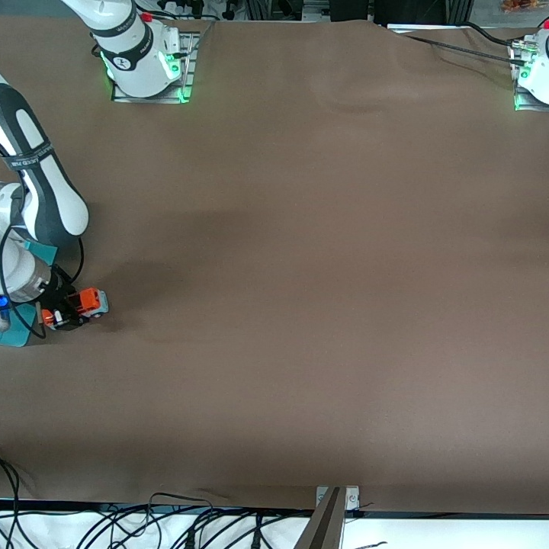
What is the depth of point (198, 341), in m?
1.056
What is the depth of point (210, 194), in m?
1.168
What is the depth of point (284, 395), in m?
1.019
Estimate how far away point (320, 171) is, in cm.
118.9
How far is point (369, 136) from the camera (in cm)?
121.1
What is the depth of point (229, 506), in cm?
96.5
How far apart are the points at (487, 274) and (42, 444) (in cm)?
98.9
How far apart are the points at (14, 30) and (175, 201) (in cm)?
69.5
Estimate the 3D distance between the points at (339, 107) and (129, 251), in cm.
60.6
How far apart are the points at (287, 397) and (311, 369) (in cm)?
7.5
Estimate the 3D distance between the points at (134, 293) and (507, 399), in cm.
82.7
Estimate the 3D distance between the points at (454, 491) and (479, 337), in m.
0.311
